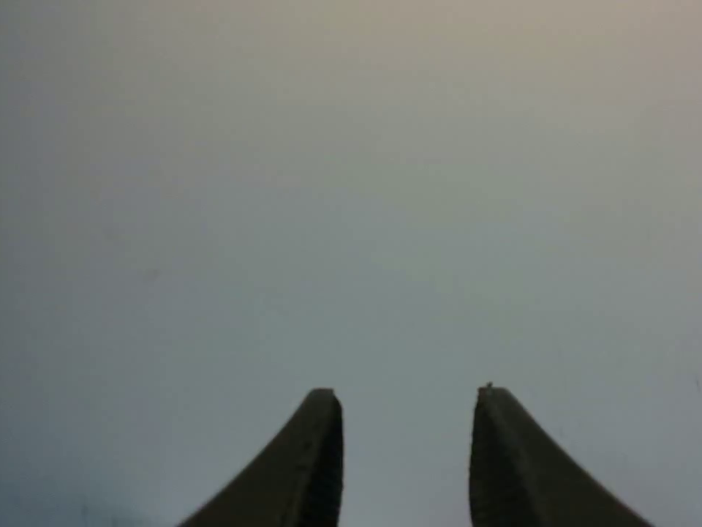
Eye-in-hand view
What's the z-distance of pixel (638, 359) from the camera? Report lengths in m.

0.516 m

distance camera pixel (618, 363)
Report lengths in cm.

52.1 cm

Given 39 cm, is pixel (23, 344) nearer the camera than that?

no

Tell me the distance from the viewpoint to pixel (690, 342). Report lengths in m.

0.504 m

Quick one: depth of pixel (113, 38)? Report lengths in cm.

57.5 cm

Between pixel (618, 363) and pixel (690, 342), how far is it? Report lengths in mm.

57 mm

